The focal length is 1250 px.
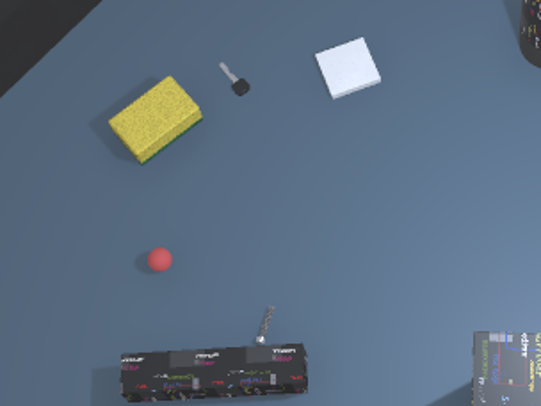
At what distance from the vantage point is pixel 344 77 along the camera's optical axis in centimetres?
139.9

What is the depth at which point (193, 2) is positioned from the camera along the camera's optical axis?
1.48 m

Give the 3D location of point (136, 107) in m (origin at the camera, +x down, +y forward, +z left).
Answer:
(-0.106, 1.395, 0.150)

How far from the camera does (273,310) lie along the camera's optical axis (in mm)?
1305

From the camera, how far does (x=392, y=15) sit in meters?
1.43

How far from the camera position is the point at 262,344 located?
50.96 inches

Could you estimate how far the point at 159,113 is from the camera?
4.554 feet

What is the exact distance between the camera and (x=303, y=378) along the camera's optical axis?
123.8 cm

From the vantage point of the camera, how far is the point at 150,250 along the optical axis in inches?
53.42

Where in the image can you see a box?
[214,373]

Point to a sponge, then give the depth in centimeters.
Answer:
[155,120], 138.5 centimeters
